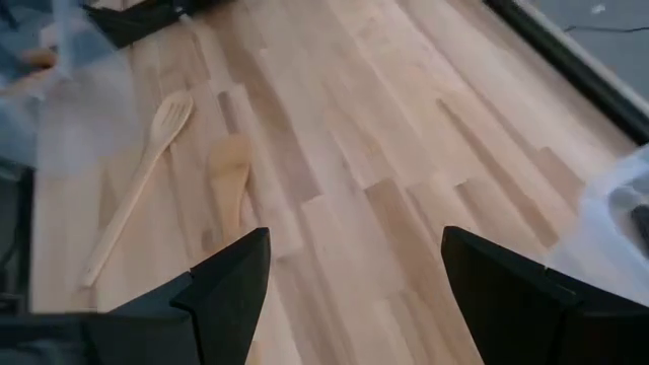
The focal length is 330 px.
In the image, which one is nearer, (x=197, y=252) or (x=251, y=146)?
(x=197, y=252)

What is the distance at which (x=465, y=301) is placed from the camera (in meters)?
0.092

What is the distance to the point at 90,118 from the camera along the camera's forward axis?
0.545 metres

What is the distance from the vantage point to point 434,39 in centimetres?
45.9

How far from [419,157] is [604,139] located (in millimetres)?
195

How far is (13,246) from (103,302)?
0.601 feet

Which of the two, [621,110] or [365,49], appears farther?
[365,49]

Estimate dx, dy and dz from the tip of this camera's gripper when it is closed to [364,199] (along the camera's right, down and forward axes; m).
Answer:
(0.029, 0.000, 0.274)

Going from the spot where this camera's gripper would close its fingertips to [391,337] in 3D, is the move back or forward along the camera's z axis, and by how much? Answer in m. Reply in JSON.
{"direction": "forward", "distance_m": 0.208}

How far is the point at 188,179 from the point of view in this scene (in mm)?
450

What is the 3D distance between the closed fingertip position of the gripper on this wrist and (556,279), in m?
0.055

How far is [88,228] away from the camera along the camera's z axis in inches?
17.79

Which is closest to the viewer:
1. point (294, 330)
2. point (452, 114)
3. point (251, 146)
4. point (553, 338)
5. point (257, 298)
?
point (553, 338)

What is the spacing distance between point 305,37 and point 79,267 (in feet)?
1.505

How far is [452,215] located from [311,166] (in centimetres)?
17.6

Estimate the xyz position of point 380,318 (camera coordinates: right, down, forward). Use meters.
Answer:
(0.050, 0.136, 0.326)

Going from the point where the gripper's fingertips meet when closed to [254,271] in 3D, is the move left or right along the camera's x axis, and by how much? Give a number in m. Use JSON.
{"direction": "left", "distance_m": 0.031}

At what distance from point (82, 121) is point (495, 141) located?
633 mm

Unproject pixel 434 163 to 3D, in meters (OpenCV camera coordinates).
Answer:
(0.121, -0.022, 0.382)

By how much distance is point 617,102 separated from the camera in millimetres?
351

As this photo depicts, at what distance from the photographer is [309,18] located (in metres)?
0.533

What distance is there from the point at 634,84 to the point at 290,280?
1.595 m

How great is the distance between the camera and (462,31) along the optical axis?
1.489ft

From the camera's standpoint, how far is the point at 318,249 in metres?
0.369

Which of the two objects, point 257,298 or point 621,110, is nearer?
point 257,298

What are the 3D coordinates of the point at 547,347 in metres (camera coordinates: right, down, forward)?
(0.042, 0.032, 0.063)

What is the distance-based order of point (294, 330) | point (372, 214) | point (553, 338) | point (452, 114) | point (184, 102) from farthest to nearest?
point (184, 102) > point (452, 114) > point (372, 214) > point (294, 330) > point (553, 338)
